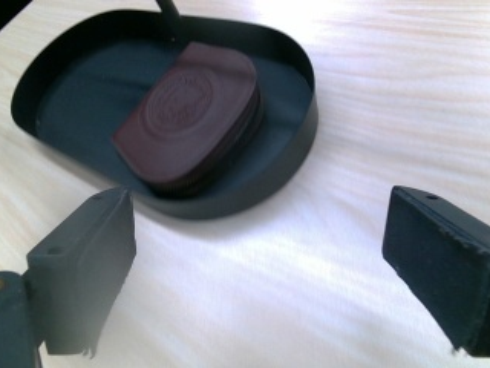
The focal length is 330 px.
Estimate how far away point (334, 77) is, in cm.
23.8
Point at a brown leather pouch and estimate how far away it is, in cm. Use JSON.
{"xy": [192, 121], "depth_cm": 21.5}
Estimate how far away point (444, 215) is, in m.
0.078
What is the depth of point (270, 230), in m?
0.196
